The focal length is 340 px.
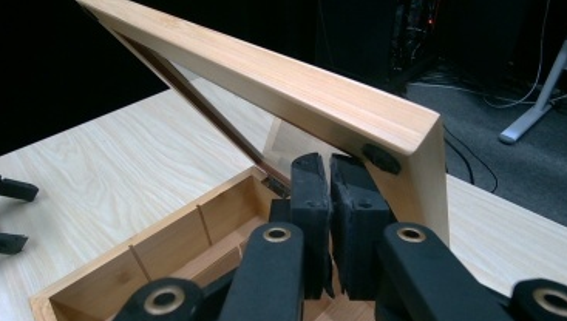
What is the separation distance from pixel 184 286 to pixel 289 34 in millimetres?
1685

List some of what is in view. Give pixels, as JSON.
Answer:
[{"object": "tea box", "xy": [278, 82]}]

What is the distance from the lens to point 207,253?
0.375 m

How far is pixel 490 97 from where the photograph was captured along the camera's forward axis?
1.863 m

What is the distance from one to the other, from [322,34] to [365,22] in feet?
0.744

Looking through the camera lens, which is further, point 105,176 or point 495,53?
point 495,53

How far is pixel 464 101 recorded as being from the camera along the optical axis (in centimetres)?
185.9

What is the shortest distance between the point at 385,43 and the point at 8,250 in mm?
1693

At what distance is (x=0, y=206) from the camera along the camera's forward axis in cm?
47.1

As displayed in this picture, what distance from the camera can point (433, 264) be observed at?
60 mm

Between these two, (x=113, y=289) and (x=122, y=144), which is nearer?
(x=113, y=289)

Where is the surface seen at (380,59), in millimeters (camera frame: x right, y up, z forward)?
(513, 532, 1743)

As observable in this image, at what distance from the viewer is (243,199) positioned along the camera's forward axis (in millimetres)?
375

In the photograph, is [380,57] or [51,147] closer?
[51,147]

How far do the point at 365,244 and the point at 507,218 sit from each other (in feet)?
1.348

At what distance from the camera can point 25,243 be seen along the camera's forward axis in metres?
0.415

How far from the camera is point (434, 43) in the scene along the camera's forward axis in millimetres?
2115

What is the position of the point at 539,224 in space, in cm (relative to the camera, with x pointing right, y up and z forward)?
(30.6, -7.7, 38.6)
